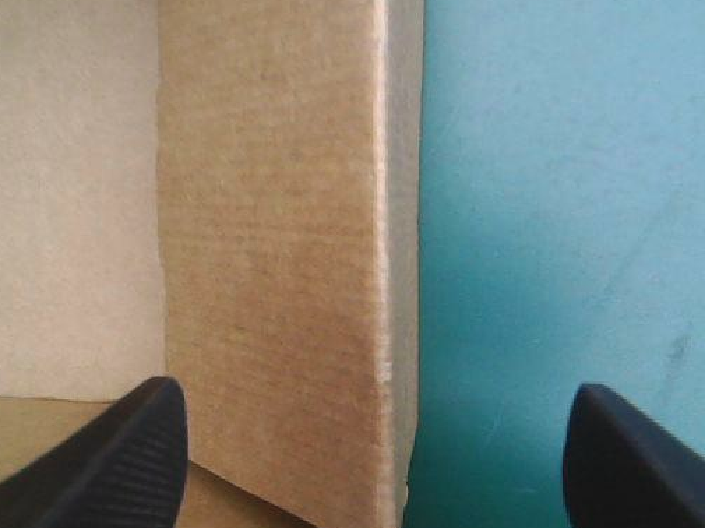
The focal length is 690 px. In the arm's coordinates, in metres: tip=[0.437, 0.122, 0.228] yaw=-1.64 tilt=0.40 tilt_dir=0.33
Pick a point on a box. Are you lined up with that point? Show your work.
Box: at (123, 260)
Going straight down, the gripper lands at: (430, 337)
Error right in the image ≈ -0.123 m
Error up in the image ≈ 0.026 m
Image right, in the arm's axes = (cos(yaw), sin(yaw)) = (cos(-1.64), sin(-1.64)) = (-0.069, -0.998)
Image up, in the arm's axes = (-sin(yaw), cos(yaw)) = (0.998, -0.069)
Move = error right * image right + error up * image up = -0.123 * (-0.069, -0.998) + 0.026 * (0.998, -0.069) = (0.034, 0.121) m
Goal = tip + move = (0.437, 0.122) + (0.034, 0.121) = (0.471, 0.243) m
Distance to move = sqrt(0.034^2 + 0.121^2) = 0.126 m
Lined up (within 0.02 m)? 0.126 >= 0.02, so no
